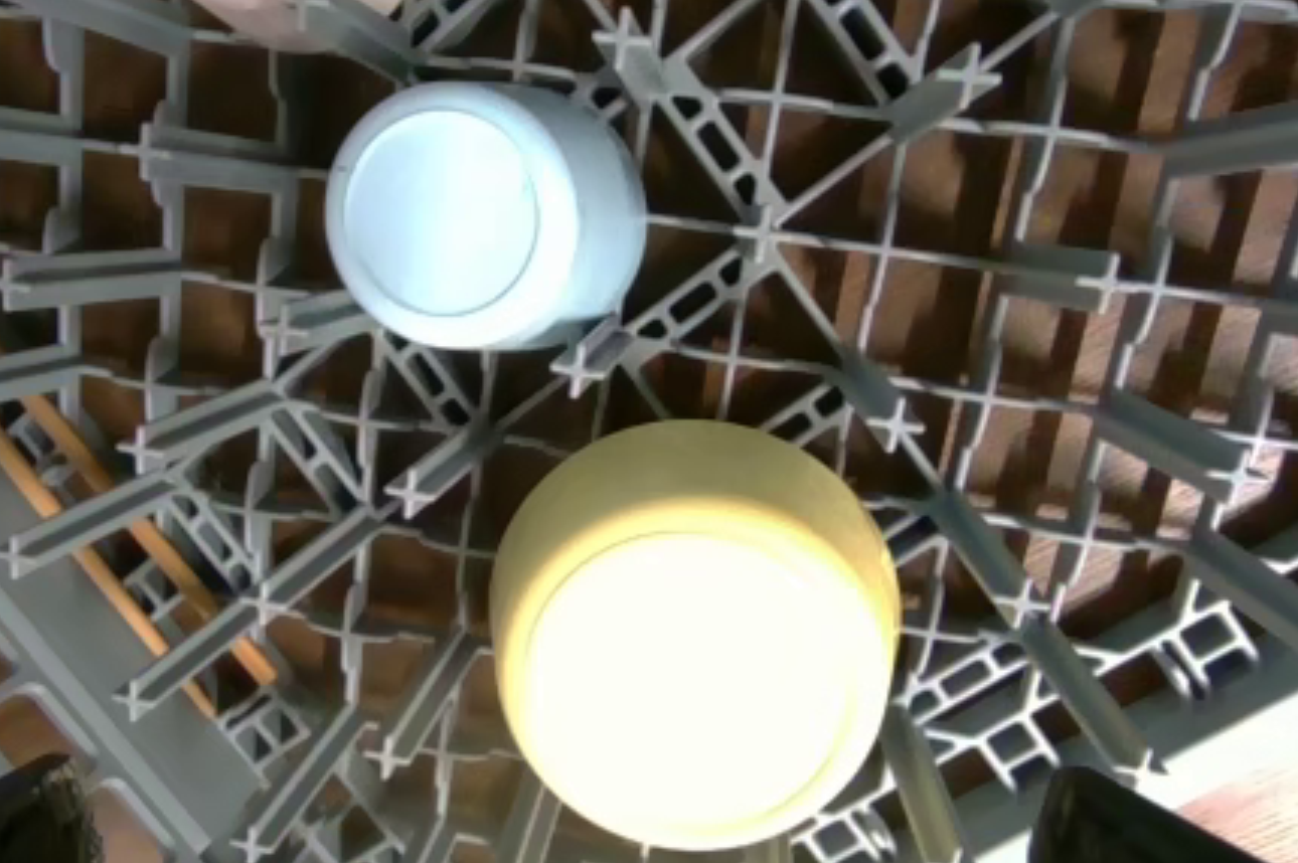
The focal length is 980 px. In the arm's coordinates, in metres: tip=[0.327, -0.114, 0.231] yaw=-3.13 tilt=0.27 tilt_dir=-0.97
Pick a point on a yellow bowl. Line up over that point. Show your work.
Yellow bowl: pixel (698, 608)
Spot straight below the gripper: (657, 457)
Offset right in the image ≈ 0.013 m
Offset up in the image ≈ -0.032 m
Image right, in the arm's axes = (cos(yaw), sin(yaw)) = (cos(-3.13), sin(-3.13)) = (-1.000, -0.012)
Image up, in the arm's axes = (-sin(yaw), cos(yaw)) = (0.012, -1.000)
Move = offset right × image right + offset up × image up = 0.013 × (-1.000, -0.012) + (-0.032) × (0.012, -1.000) = (-0.013, 0.032) m
Target = tip + move = (0.327, -0.114) + (-0.013, 0.032) = (0.314, -0.082) m
Length of the move = √((-0.013)² + 0.032²) = 0.035 m
Lined up before moving (within 0.02 m)? 0.035 ≥ 0.02, so no
